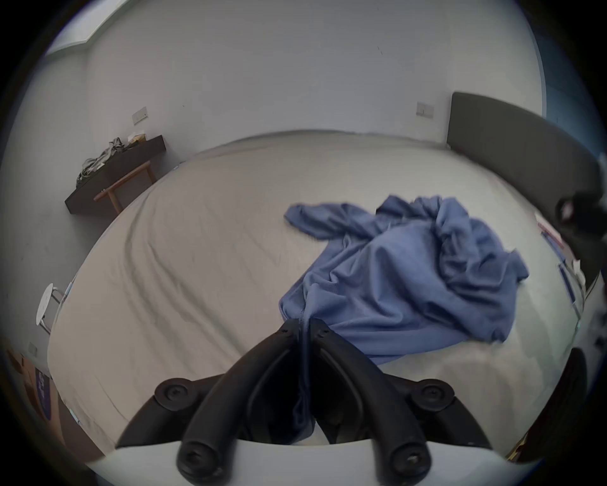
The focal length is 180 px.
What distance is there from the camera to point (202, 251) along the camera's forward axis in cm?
28.4

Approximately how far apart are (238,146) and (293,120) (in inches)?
15.98

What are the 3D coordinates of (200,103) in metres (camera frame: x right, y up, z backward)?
(-0.711, 0.965, -0.844)

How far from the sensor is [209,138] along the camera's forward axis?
1.033 meters

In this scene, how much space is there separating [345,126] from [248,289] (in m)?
1.254

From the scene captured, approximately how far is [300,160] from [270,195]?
0.270 metres

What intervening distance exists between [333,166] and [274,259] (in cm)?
41.0

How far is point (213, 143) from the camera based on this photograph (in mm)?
1066

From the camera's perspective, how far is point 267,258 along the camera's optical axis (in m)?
0.265

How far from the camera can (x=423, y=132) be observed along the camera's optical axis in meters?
1.029

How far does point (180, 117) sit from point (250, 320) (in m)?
1.474

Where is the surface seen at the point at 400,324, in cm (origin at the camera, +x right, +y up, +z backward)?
(9.0, -7.5, -14.1)

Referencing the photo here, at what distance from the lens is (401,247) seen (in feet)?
0.587

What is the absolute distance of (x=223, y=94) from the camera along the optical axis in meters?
0.836

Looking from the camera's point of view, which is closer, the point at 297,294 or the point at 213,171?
the point at 297,294

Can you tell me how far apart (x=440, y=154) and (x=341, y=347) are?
1171 mm

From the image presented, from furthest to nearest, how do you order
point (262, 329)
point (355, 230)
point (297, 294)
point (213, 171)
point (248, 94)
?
point (248, 94) > point (213, 171) > point (355, 230) > point (297, 294) > point (262, 329)

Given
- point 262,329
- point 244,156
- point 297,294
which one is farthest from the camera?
point 244,156

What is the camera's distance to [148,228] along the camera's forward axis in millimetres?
364

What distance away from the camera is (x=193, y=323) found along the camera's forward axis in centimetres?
18.6

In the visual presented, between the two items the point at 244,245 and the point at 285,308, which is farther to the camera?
the point at 244,245

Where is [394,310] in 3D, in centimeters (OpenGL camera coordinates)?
(8.4, -6.2, -14.7)

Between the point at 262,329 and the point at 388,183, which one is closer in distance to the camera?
the point at 262,329
